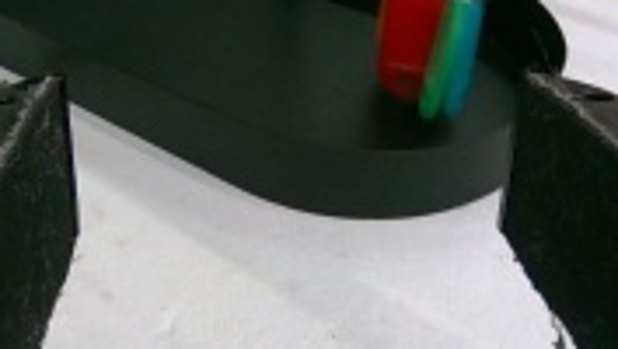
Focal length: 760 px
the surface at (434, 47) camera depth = 0.276 m
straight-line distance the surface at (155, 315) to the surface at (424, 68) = 0.134 m
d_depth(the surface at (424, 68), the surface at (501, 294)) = 0.048 m
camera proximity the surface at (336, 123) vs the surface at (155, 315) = the surface at (155, 315)
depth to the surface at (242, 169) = 0.259 m
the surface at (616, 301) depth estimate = 0.087 m
